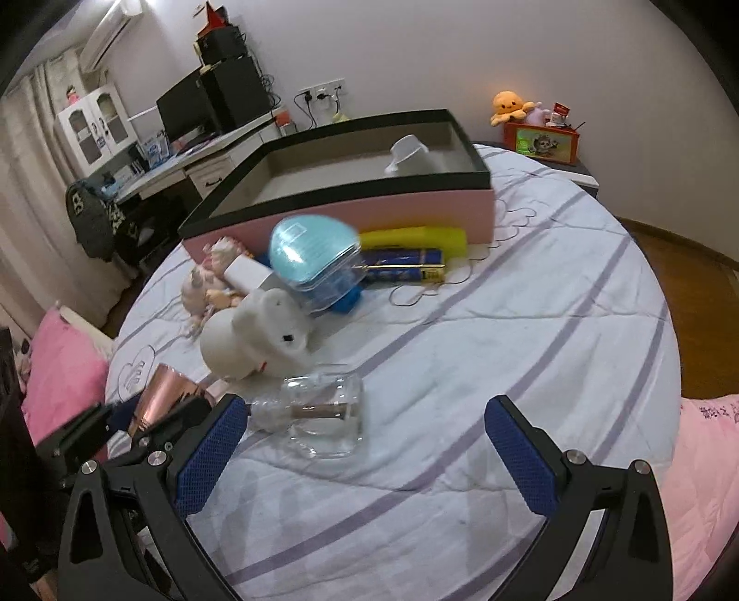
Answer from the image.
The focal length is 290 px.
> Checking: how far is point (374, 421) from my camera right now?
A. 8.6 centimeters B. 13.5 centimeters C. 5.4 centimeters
B
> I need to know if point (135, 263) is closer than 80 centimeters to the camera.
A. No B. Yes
A
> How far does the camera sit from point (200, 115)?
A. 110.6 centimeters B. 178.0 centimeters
A
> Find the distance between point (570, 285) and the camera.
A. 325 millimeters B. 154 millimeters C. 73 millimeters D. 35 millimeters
B
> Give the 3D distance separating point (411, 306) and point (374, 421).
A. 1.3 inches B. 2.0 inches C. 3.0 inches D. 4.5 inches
C
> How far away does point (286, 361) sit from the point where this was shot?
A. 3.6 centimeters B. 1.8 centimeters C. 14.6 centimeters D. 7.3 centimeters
C
